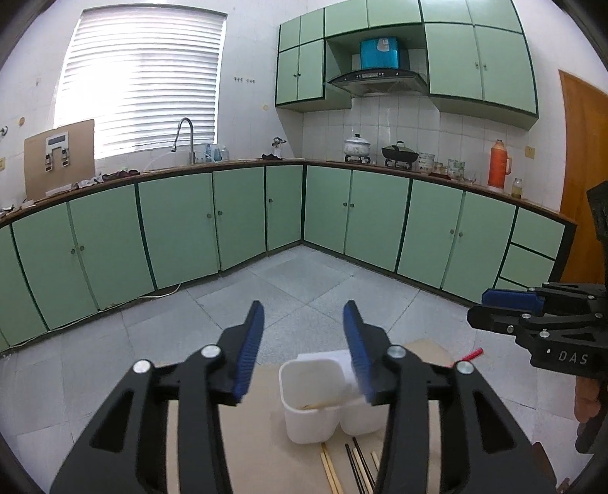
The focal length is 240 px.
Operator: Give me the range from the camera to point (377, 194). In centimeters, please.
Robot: Roughly 160.6 cm.
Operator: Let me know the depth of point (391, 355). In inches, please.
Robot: Approximately 3.1 in.
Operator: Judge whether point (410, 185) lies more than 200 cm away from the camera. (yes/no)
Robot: no
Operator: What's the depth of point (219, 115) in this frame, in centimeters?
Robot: That's 179.2 cm.
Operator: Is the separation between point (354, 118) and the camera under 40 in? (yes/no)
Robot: no
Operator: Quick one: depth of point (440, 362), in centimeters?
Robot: It's 36.6 cm away.
